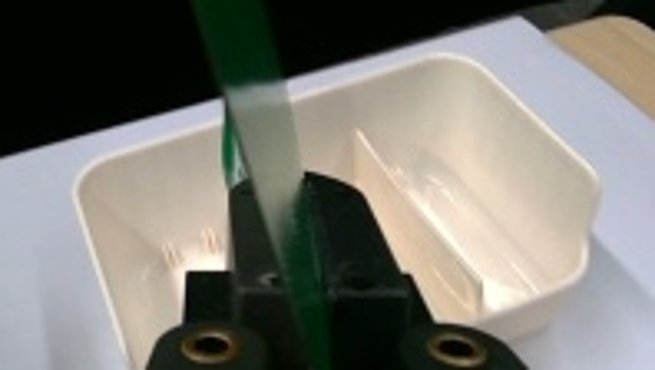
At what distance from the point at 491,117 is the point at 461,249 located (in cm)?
8.0

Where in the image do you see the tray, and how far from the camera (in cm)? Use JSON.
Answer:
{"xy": [514, 166], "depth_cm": 41.3}

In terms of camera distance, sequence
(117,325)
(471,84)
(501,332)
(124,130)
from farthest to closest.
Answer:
(124,130) → (471,84) → (501,332) → (117,325)

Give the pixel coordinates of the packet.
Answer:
(246,94)

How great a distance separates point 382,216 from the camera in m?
0.43

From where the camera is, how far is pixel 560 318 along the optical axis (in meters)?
0.41

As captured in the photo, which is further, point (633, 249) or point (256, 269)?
point (633, 249)

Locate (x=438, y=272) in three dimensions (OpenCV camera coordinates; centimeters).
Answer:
(5.6, 4.6, 38.9)

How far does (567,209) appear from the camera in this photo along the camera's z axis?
0.38 metres

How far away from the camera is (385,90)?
427 mm

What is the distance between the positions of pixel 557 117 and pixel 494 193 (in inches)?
5.06

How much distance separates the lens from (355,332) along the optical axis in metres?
0.08

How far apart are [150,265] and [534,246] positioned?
216 millimetres

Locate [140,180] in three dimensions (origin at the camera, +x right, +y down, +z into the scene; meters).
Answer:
(-0.102, -0.003, 0.380)

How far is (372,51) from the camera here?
4.603 ft

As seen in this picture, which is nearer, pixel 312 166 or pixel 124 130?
pixel 312 166

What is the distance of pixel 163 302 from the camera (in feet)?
1.33

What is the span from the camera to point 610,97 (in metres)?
0.55

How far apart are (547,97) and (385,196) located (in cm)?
19.7
